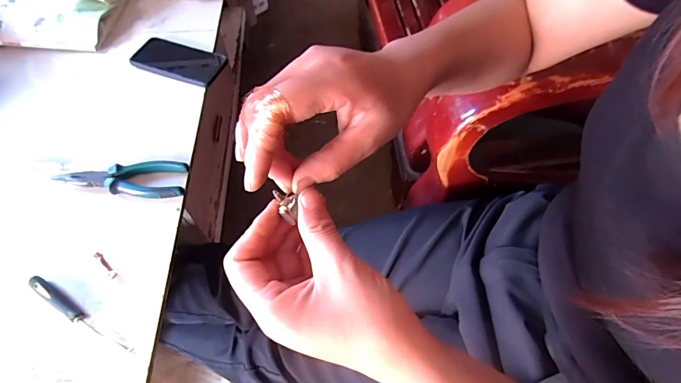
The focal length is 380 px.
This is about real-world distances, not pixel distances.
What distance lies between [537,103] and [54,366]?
0.635 metres

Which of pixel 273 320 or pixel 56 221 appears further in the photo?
pixel 56 221

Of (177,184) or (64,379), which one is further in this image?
(177,184)

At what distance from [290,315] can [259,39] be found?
4.337 ft

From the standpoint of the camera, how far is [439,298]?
1.586ft

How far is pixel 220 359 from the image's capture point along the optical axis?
1.953 feet

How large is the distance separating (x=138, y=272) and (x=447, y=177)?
452 mm

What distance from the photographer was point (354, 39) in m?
1.449

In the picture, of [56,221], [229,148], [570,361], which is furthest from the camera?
[229,148]

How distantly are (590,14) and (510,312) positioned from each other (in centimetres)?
27.5

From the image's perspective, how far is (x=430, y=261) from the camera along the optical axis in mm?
496

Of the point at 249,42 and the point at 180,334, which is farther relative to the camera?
the point at 249,42

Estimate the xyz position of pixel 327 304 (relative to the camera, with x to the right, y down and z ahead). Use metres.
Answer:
(-0.007, 0.061, 0.200)

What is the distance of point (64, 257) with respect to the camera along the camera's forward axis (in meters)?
0.458

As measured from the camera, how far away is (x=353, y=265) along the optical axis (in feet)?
0.691

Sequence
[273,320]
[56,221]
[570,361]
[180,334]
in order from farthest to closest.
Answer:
[180,334] > [56,221] > [570,361] > [273,320]

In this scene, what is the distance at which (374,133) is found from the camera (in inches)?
9.36

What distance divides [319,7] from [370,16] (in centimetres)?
45.9

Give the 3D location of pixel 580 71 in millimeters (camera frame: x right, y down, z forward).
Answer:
(285, -141, 457)

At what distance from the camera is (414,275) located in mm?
494

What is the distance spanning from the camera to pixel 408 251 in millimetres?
506

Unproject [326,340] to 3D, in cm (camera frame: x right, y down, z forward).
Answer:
(-0.7, 8.0, 19.7)

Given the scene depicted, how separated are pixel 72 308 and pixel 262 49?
109.6cm
